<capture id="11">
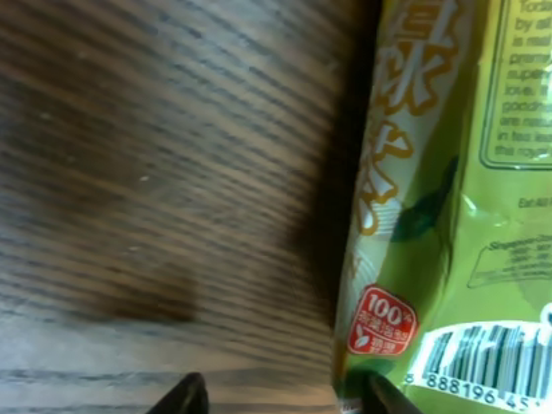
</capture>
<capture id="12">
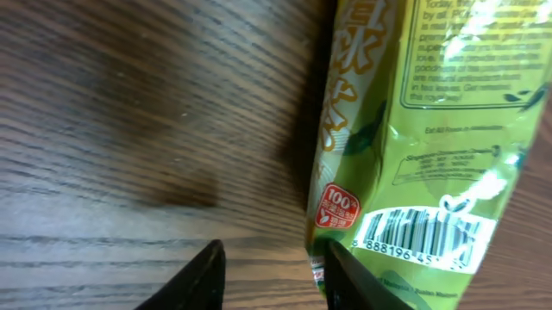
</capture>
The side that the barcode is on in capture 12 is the right.
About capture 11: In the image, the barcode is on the right.
